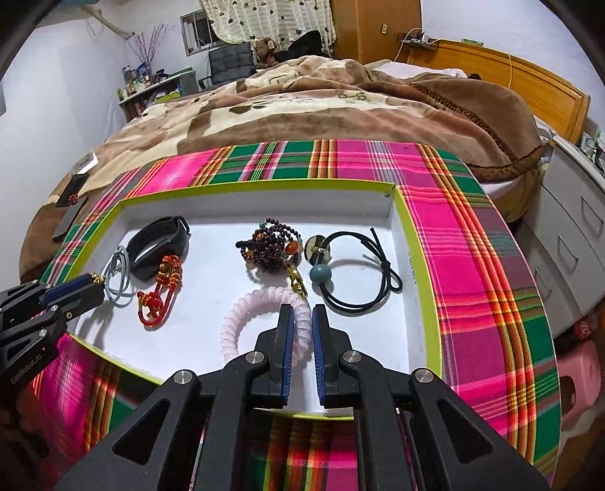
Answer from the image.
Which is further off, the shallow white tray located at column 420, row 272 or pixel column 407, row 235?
pixel column 407, row 235
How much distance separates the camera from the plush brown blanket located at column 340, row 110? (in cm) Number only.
54.4
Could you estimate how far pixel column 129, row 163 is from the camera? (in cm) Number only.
50.3
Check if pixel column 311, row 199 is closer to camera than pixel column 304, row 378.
no
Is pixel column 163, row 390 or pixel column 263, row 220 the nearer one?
pixel column 163, row 390
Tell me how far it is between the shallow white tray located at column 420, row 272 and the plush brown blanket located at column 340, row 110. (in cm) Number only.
59.1
